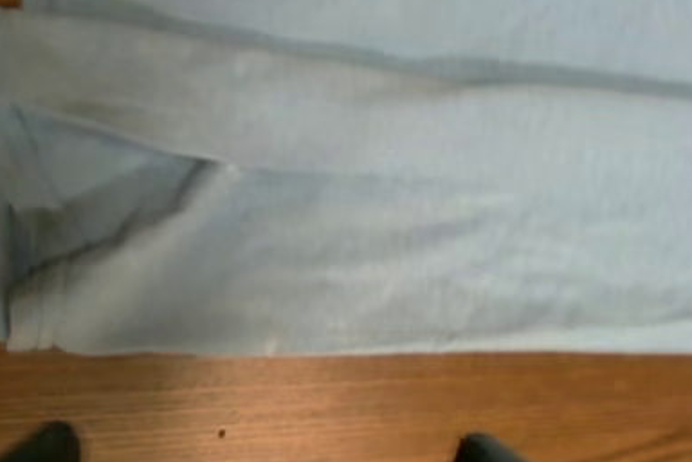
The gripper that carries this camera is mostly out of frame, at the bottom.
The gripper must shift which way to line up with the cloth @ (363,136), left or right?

right

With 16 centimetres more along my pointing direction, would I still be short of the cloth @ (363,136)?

no

